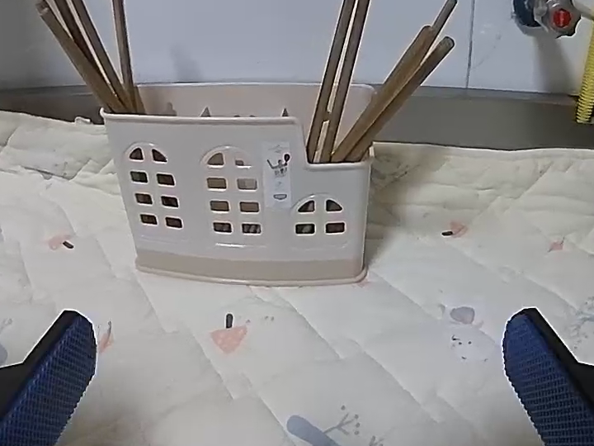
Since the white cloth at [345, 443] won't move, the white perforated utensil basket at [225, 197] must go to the right in the image to meet it.
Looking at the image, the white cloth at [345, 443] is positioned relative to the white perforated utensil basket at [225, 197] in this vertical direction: down.
